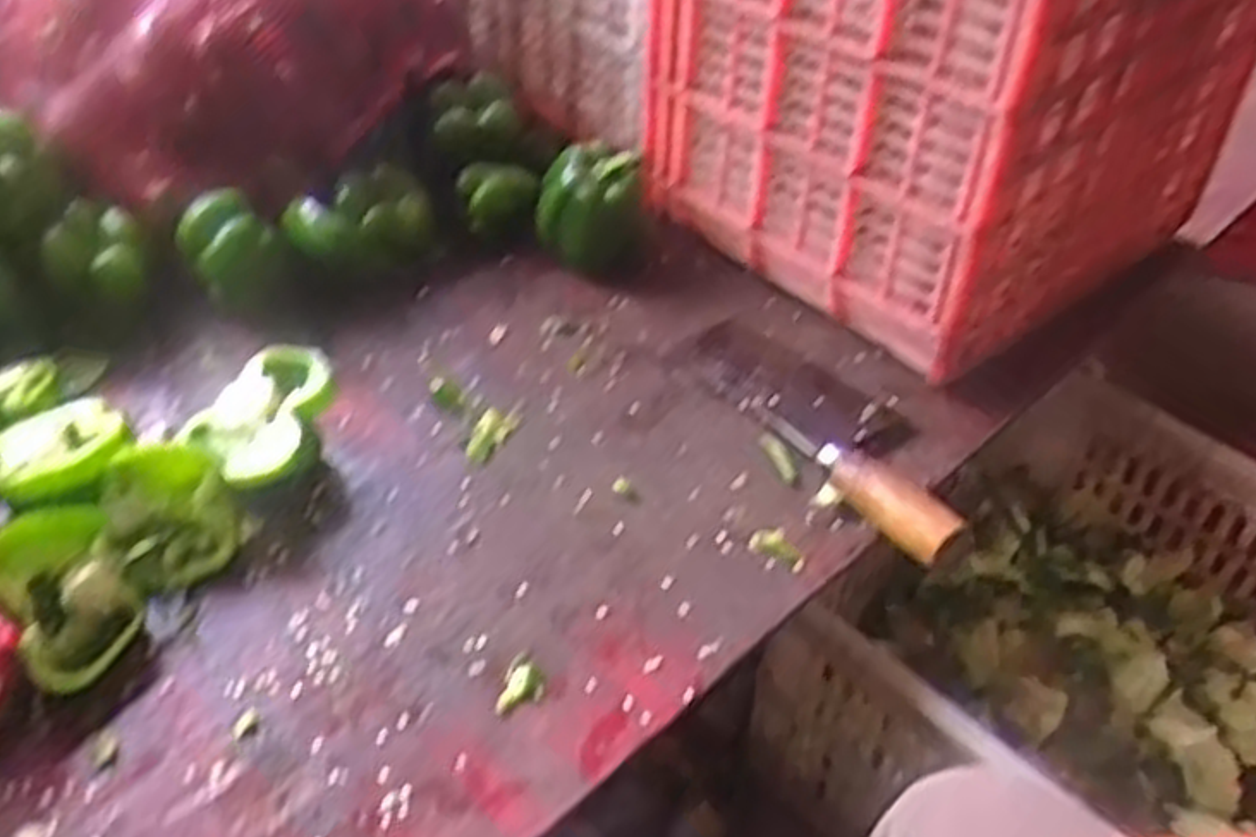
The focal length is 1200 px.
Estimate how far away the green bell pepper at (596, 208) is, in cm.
87.7
